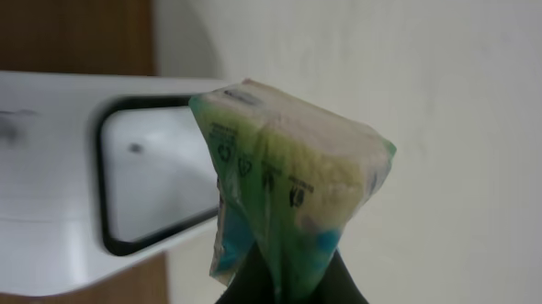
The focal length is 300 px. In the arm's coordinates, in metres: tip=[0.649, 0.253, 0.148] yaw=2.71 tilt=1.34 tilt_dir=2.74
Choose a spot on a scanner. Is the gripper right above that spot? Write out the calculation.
Scanner: at (55, 185)
Where the gripper would land: (75, 206)
Offset right in the picture ≈ -0.001 m
Offset up in the picture ≈ 0.010 m
Picture right, in the arm's axes = (cos(yaw), sin(yaw)) = (cos(2.71), sin(2.71)) = (-0.908, 0.418)
Picture up, in the arm's axes = (-sin(yaw), cos(yaw)) = (-0.418, -0.908)
Move = offset right × picture right + offset up × picture up = -0.001 × (-0.908, 0.418) + 0.010 × (-0.418, -0.908) = (-0.003, -0.009) m
New position = tip + move = (0.649, 0.253) + (-0.003, -0.009) = (0.646, 0.244) m
Length of the move = √((-0.003)² + (-0.009)²) = 0.009 m
Lined up (within 0.02 m)? 0.009 < 0.02, so yes
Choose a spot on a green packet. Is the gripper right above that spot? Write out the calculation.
Green packet: at (289, 189)
Where the gripper would land: (75, 206)
Offset right in the picture ≈ -0.014 m (measured in the arm's xy plane; from this camera angle, the point appears right of the landing spot)
Offset up in the picture ≈ 0.031 m
Picture right, in the arm's axes = (cos(yaw), sin(yaw)) = (cos(2.71), sin(2.71)) = (-0.908, 0.418)
Picture up, in the arm's axes = (-sin(yaw), cos(yaw)) = (-0.418, -0.908)
Move = offset right × picture right + offset up × picture up = -0.014 × (-0.908, 0.418) + 0.031 × (-0.418, -0.908) = (0.000, -0.034) m
New position = tip + move = (0.649, 0.253) + (0.000, -0.034) = (0.649, 0.219) m
Length of the move = √(0.000² + (-0.034)²) = 0.034 m
Lined up (within 0.02 m)? 0.034 ≥ 0.02, so no
